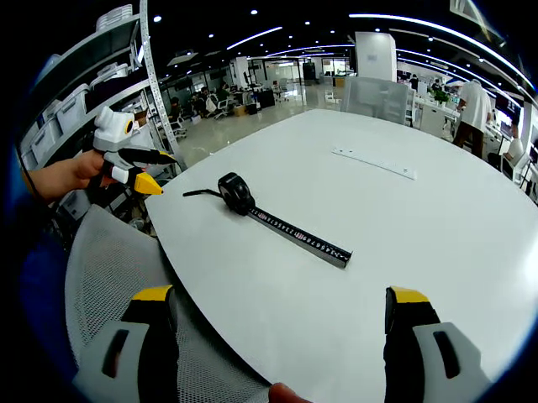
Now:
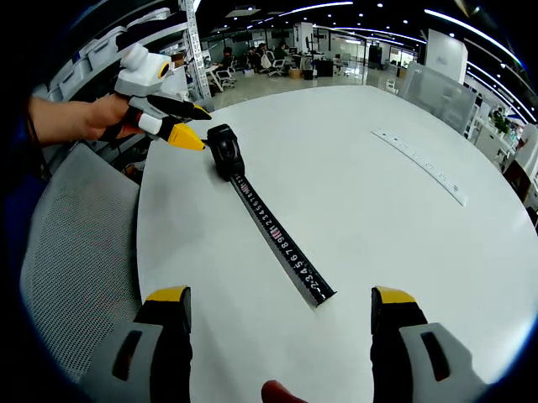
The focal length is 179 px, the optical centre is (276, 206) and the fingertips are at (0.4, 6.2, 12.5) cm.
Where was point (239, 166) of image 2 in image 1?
[251, 202]
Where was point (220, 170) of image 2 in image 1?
[237, 208]
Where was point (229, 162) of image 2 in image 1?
[244, 200]
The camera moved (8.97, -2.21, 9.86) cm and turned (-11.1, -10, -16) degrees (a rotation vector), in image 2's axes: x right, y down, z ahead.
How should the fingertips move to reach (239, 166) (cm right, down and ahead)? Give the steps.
Same point in image 1: (251, 202)
Lens distortion: small
Corrected for the turn = (251, 202) rotated by (11.1, 10, 16) degrees = (289, 165)
Shift in x = 289 - 239 = 50 px
Pixels from centre = 289 - 276 = 13 px
Depth = (focal length × move right - pixels from centre × move ahead) / shift = (179 × 8.97 - 13 × 9.86) / 50 = (1605.63 - 128.18) / 50 = 1477.45 / 50 = 29.5 cm
Right of the camera ≈ -6.3 cm
Down from the camera ≈ -6.7 cm
Offset = (right, down, depth) - fingertips = (-6.3, -6.7, 29.5) - (0.4, 6.2, 12.5) = (-6.7, -12.9, 17.0) cm
Would closing now pinch that exact spot? no
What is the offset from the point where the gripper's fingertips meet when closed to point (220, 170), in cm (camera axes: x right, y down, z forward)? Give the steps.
Same point in image 1: (237, 208)
Lens distortion: small
Corrected for the turn = (237, 208) rotated by (11.1, 10, 16) degrees = (274, 167)
Shift in x = 274 - 220 = 54 px
Pixels from centre = 274 - 276 = -2 px
Depth = (focal length × move right - pixels from centre × move ahead) / shift = (179 × 8.97 - (-2) × 9.86) / 54 = (1605.63 - (-19.72)) / 54 = 1625.35 / 54 = 30.1 cm
Right of the camera ≈ -9.9 cm
Down from the camera ≈ -6.4 cm
Offset = (right, down, depth) - fingertips = (-9.9, -6.4, 30.1) - (0.4, 6.2, 12.5) = (-10.3, -12.6, 17.6) cm
Would closing now pinch that exact spot? no
